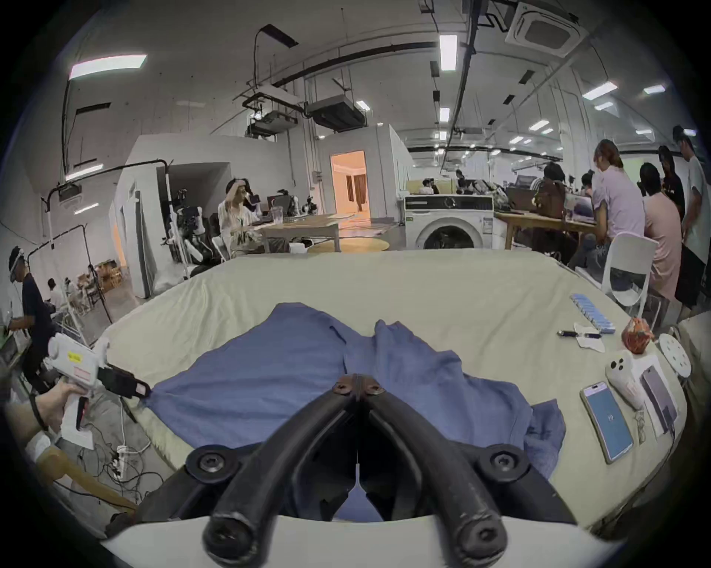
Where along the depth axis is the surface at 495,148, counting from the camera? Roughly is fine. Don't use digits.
Five hundred sixty-one centimetres
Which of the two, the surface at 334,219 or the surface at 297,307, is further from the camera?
The surface at 334,219
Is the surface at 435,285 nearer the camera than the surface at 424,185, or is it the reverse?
The surface at 435,285
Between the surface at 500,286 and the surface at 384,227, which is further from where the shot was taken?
The surface at 384,227
